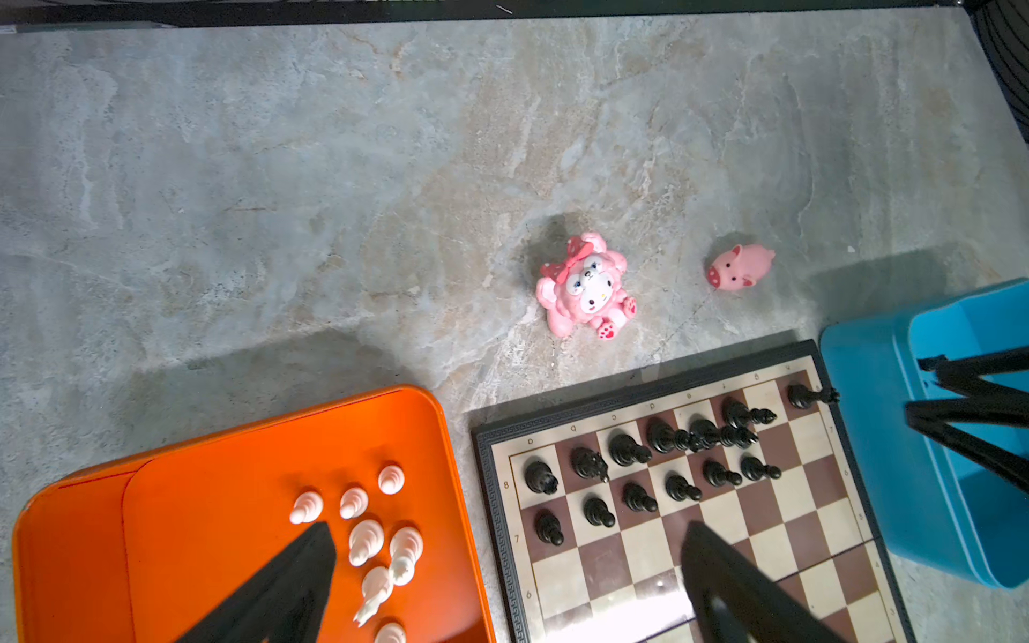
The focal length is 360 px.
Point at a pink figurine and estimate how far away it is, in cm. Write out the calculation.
Location: (580, 293)
Endpoints: (538, 300), (620, 281)
Size in pixels = √((620 − 538)² + (300 − 281)²) = 84 px
Physical size ≈ 5.7 cm
Depth = focal length × physical size ÷ size in pixels = 360 × 5.7 ÷ 84 = 24.4 cm
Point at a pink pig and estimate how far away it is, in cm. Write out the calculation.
Location: (741, 266)
Endpoints: (712, 285), (769, 249)
Size in pixels = √((769 − 712)² + (285 − 249)²) = 67 px
Physical size ≈ 5.1 cm
Depth = focal length × physical size ÷ size in pixels = 360 × 5.1 ÷ 67 = 27.4 cm
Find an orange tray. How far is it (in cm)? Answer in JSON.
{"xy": [151, 532], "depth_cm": 20.3}
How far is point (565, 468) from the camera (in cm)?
23.9
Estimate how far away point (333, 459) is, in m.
0.224
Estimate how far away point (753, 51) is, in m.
0.364
